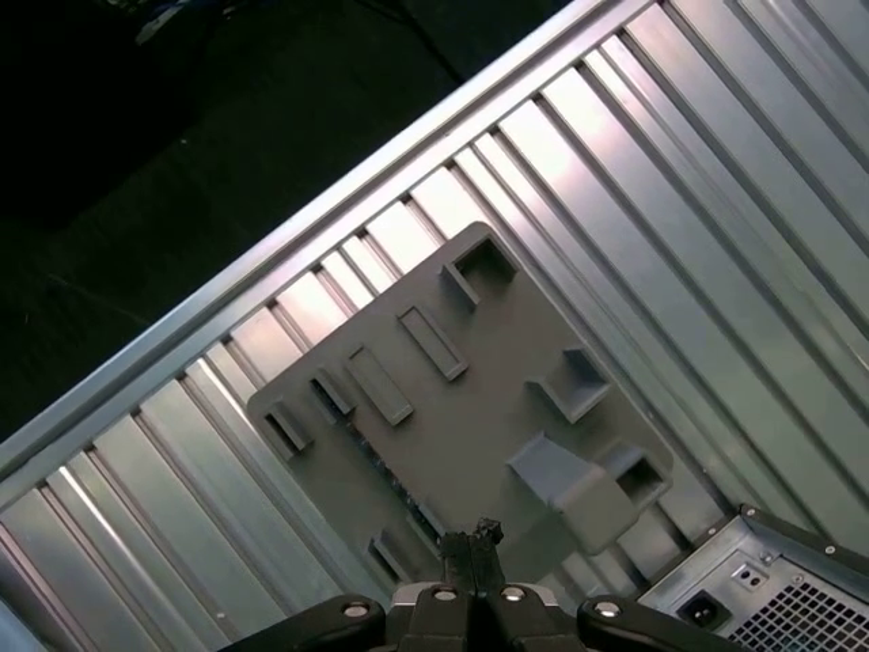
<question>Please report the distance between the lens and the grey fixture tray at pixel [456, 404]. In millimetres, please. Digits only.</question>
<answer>364</answer>
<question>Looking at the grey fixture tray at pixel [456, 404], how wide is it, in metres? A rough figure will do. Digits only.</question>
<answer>0.20</answer>
